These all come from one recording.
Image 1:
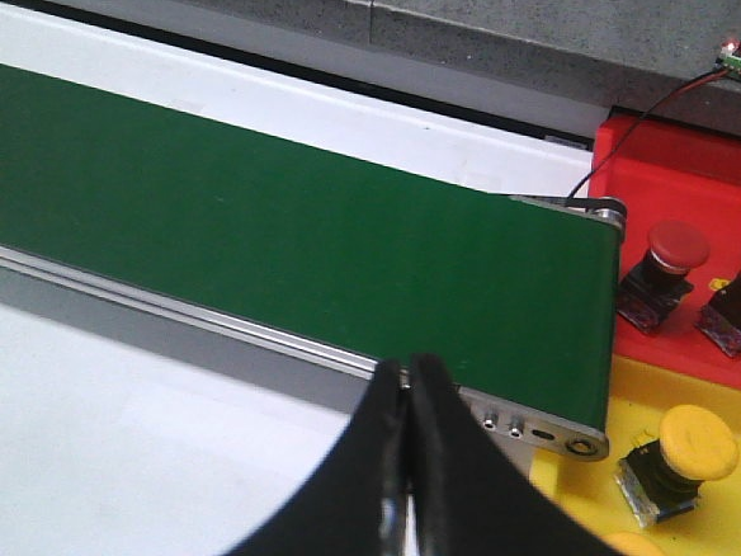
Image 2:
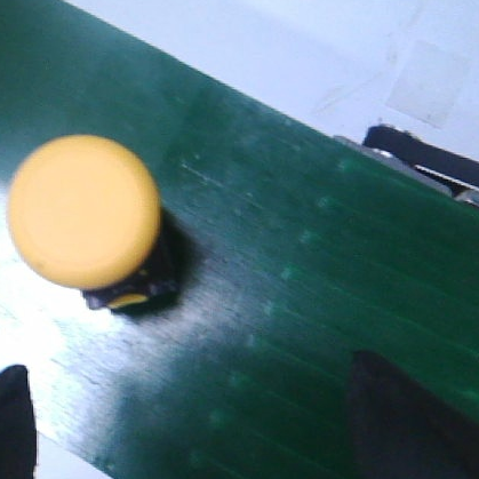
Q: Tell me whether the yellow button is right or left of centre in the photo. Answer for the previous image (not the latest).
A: right
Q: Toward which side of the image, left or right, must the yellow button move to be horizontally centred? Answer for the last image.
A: right
